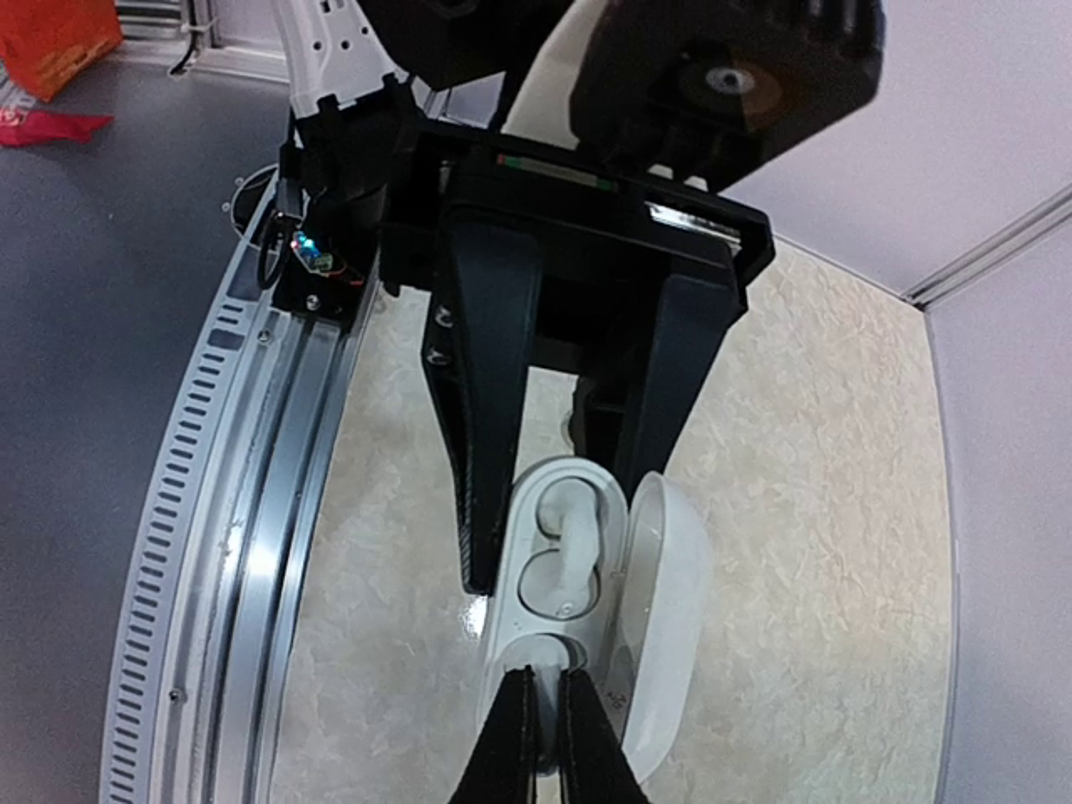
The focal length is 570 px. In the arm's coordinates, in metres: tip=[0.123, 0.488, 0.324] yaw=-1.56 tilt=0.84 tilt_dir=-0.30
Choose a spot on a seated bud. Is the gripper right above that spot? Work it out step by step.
Seated bud: at (570, 540)
Where the gripper would land: (545, 694)
Offset right in the picture ≈ 0.006 m
Offset up in the picture ≈ 0.029 m
Picture right, in the arm's axes = (cos(yaw), sin(yaw)) = (cos(-1.56), sin(-1.56)) = (0.011, -1.000)
Picture up, in the arm's axes = (-sin(yaw), cos(yaw)) = (1.000, 0.011)
Move = offset right × picture right + offset up × picture up = 0.006 × (0.011, -1.000) + 0.029 × (1.000, 0.011) = (0.029, -0.006) m
New position = tip + move = (0.123, 0.488) + (0.029, -0.006) = (0.152, 0.482) m
Distance to move = √(0.029² + (-0.006)²) = 0.030 m
Lined up (within 0.02 m)? 0.030 ≥ 0.02, so no
